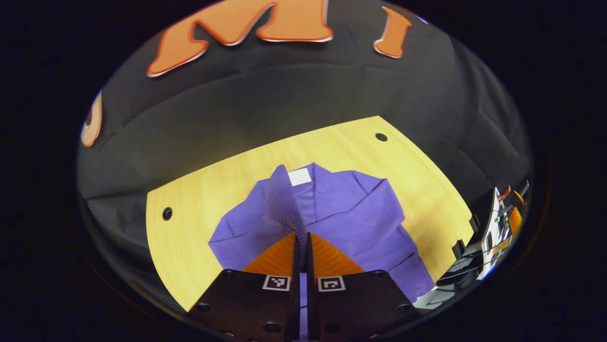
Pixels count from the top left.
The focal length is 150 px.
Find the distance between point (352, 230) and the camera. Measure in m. roughly 0.347 m
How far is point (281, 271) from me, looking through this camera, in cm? roughly 7.4 cm
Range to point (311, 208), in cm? roughly 40.3 cm
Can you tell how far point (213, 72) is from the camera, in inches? roughly 8.4 in
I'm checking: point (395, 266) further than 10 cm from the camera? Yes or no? yes
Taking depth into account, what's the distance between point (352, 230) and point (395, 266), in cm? roughly 18.2 cm
